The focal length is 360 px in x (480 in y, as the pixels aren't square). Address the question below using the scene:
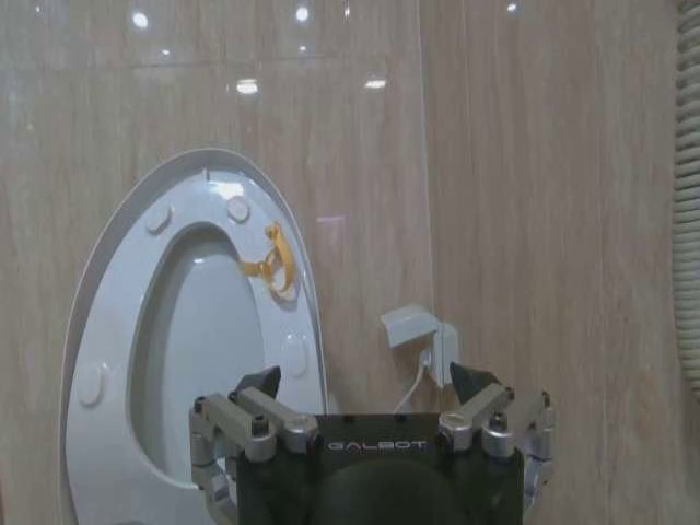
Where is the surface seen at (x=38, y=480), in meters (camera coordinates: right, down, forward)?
(-0.705, 0.358, 0.784)

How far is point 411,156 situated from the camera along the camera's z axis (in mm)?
891

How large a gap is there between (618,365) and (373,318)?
1.896 ft

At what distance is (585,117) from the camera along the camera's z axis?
385 mm

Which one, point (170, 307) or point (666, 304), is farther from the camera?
point (170, 307)

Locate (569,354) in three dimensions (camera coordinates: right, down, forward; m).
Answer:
(0.253, 0.079, 0.422)

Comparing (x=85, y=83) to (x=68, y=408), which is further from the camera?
(x=85, y=83)

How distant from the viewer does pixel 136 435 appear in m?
0.510

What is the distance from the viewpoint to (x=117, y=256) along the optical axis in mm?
558

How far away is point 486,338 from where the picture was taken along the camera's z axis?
0.632 meters

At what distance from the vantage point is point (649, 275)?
317 mm

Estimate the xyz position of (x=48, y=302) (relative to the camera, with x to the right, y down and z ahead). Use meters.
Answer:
(-0.698, 0.062, 0.799)

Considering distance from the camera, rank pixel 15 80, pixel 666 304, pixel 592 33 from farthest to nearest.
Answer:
pixel 15 80
pixel 592 33
pixel 666 304

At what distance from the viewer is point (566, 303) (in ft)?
1.393

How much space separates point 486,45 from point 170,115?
0.687m

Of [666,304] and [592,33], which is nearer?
[666,304]

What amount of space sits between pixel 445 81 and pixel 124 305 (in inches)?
26.45

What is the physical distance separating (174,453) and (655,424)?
601 mm

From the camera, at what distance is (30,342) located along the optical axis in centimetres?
79.4

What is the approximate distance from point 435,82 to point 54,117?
86.4cm

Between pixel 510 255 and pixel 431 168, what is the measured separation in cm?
36.5

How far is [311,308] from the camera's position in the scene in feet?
1.783

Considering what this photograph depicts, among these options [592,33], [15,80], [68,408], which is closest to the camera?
[592,33]
